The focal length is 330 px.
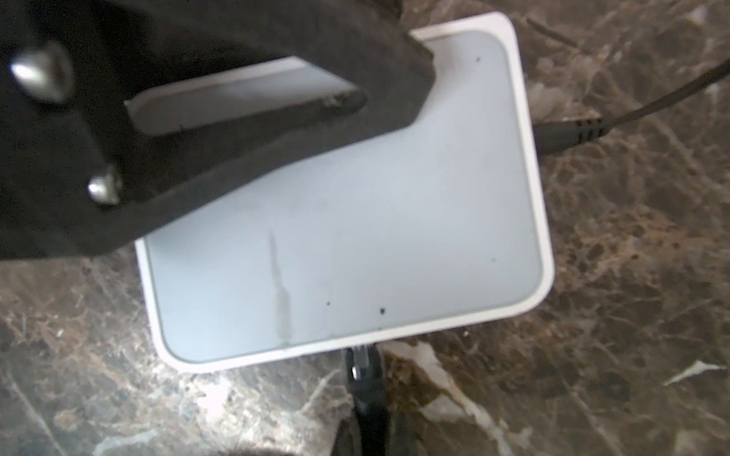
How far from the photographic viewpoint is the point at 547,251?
8.0cm

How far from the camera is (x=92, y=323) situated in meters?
0.112

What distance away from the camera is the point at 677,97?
0.099m

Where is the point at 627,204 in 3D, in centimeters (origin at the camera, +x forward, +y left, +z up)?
(9.9, -8.1, 0.7)

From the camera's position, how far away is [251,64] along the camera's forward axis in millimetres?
88

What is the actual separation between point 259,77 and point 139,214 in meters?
0.044

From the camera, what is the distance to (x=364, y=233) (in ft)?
0.278

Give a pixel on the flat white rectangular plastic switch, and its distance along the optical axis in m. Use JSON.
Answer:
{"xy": [346, 238], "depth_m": 0.085}

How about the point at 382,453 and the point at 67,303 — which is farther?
the point at 67,303

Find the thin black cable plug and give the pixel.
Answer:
[365, 385]

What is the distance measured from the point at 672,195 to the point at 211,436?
0.535ft

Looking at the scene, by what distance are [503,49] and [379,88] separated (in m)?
0.036

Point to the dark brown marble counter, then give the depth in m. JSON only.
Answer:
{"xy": [665, 310], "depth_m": 0.097}

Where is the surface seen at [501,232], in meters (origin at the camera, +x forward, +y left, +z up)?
(0.082, -0.035, -0.001)

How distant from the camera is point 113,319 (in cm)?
11.1

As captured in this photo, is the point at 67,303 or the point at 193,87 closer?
the point at 193,87

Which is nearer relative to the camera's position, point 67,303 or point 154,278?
point 154,278

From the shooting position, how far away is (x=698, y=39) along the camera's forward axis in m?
0.099

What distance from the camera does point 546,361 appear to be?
9.9 cm

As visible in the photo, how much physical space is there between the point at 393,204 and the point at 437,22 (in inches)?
2.37
